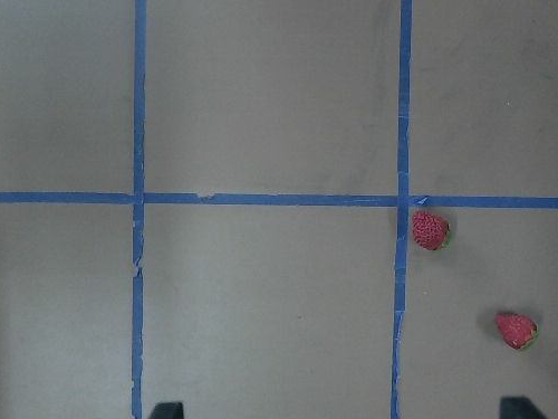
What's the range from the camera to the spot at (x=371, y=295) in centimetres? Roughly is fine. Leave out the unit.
48

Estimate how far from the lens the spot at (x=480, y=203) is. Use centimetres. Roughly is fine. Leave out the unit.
47

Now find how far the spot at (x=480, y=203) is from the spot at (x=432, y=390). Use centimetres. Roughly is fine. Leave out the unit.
18

